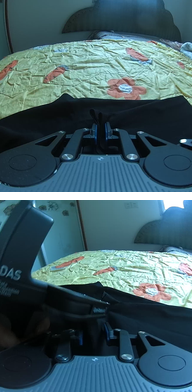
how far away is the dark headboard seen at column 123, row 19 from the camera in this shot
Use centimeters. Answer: I'd estimate 115.9 cm.
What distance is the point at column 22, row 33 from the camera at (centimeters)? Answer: Somewhere near 99.7 cm.
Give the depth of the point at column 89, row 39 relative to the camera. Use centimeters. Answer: It's about 122.0 cm away.
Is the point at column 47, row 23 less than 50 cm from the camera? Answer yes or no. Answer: no
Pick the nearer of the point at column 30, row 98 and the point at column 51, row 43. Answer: The point at column 30, row 98.
